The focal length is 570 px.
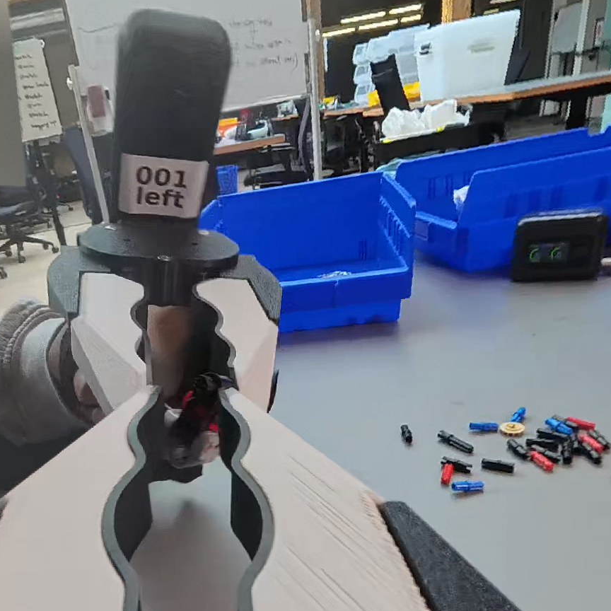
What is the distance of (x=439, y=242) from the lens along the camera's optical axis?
72.9 centimetres

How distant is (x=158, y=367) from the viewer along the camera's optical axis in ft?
0.856

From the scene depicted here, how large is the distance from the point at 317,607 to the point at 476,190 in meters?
0.634

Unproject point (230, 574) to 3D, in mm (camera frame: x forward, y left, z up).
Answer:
(250, 35, -129)

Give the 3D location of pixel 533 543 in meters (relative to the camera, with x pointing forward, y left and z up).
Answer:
(0.266, -0.102, -0.112)

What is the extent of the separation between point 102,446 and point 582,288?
0.583 metres

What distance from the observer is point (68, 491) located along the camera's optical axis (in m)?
0.087

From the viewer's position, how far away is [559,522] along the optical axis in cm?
28.1

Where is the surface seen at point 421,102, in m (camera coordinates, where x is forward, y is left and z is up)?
(4.884, -0.743, 1.349)

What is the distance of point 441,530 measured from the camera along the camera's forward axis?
27.7 centimetres

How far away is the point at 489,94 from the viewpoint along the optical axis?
3.529 m

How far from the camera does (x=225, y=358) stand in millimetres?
201

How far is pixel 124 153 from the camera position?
10.39 inches

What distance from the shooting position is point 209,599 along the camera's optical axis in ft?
0.771

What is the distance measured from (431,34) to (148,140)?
15.808ft
